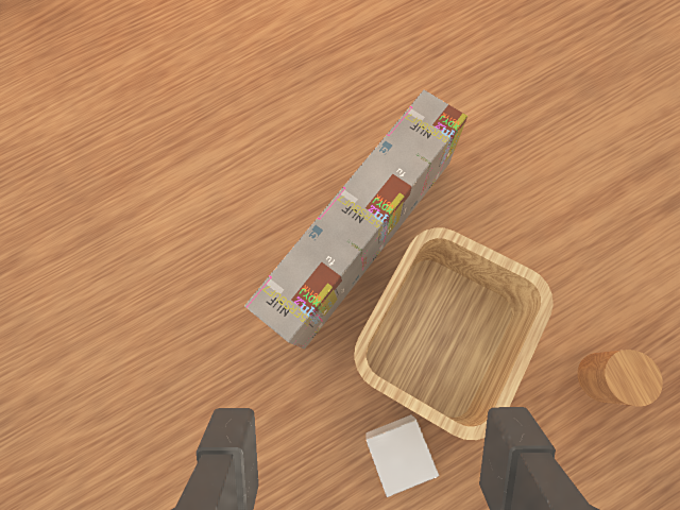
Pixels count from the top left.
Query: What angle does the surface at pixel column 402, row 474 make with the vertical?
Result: Approx. 90°.
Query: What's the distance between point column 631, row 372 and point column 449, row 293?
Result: Approx. 13.9 cm.
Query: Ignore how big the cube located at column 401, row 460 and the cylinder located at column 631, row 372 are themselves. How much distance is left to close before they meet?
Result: Approx. 13.6 cm.
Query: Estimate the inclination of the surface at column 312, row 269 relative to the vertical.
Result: Approx. 90°.
